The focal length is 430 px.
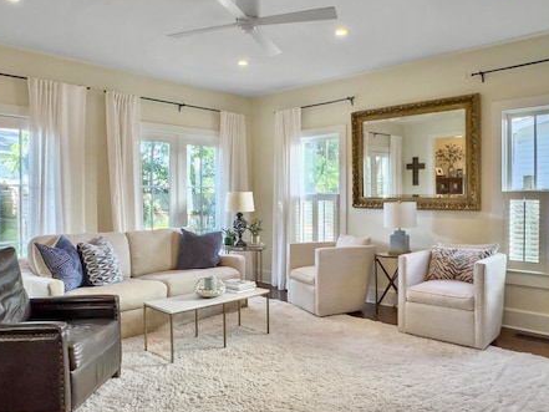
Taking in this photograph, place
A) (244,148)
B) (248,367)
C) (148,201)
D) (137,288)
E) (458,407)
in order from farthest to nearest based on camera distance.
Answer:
(244,148) > (148,201) > (137,288) > (248,367) > (458,407)

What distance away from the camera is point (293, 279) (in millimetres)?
4980

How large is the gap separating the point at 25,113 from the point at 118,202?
1317 millimetres

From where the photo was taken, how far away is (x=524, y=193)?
417 cm

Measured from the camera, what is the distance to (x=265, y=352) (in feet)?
11.5

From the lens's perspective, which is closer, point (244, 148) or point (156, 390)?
point (156, 390)

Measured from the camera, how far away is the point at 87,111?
4847mm

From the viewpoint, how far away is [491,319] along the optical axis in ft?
12.1

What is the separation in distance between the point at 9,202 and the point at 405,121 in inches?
171

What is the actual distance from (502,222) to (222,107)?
3953mm

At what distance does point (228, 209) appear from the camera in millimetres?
5684

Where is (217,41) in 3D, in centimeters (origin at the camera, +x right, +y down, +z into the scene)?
(-56, -159, 414)

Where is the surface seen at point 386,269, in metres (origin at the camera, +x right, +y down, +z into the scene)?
(1.34, 0.76, 5.19)

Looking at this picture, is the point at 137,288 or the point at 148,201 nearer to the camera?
the point at 137,288

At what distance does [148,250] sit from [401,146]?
311 cm

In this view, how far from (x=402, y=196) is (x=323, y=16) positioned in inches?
108

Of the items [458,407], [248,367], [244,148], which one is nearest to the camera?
[458,407]

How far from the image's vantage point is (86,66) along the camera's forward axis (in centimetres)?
480

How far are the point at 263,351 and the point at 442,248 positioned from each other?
2.08 metres

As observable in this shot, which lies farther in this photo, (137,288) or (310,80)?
(310,80)

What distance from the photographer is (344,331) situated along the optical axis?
4080 mm

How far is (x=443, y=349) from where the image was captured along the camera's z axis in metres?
3.60

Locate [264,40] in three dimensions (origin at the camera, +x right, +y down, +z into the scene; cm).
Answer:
(-8, -127, 330)
